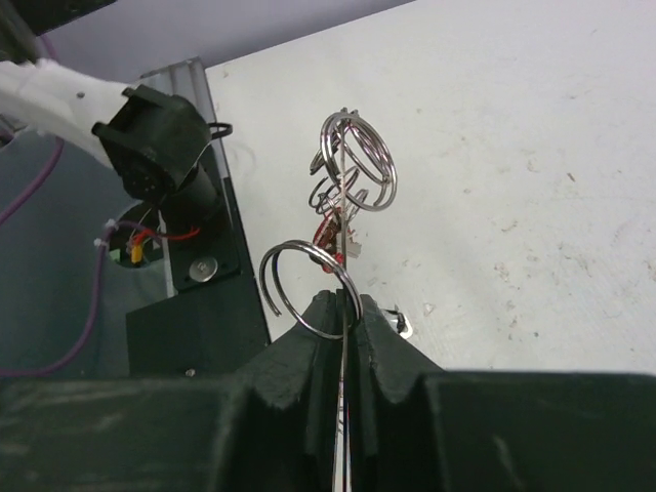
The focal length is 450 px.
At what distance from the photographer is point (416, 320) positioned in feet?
1.32

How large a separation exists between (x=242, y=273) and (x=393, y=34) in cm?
41.3

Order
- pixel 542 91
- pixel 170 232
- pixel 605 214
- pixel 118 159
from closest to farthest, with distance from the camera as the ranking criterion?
pixel 118 159 → pixel 605 214 → pixel 170 232 → pixel 542 91

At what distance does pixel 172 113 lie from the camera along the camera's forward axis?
1.279 ft

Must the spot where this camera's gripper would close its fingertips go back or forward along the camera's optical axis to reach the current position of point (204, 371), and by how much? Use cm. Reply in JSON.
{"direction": "forward", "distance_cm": 25.9}

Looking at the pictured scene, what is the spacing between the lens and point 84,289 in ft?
1.59

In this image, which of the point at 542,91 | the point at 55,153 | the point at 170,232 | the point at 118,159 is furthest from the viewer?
the point at 55,153

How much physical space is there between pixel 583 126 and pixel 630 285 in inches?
7.88

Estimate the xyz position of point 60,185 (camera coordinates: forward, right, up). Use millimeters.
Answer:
(582, -340, 78)

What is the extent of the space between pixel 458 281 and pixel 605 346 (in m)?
0.13

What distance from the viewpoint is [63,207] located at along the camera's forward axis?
0.56m

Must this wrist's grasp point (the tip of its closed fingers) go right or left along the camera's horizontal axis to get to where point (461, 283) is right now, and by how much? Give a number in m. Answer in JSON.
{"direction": "right", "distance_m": 0.120}

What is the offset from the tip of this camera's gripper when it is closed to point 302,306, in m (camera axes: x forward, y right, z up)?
(0.280, -0.029, -0.040)

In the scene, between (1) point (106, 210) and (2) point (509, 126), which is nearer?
(2) point (509, 126)

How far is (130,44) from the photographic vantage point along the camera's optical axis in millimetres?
624

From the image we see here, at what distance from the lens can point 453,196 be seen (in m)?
0.47

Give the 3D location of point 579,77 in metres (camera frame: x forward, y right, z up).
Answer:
(0.526, 0.310, 0.208)

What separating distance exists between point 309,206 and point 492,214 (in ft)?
0.64

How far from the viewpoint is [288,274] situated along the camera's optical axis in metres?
0.45

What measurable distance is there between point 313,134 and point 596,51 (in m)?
0.38

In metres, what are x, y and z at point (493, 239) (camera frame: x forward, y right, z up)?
(0.430, 0.163, 0.007)

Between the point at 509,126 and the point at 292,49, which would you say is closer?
the point at 509,126

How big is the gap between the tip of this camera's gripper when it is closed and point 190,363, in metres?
0.31

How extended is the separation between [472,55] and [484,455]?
2.090 feet

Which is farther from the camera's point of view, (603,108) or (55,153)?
(55,153)

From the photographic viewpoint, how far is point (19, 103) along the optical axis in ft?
1.30

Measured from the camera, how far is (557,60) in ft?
1.79
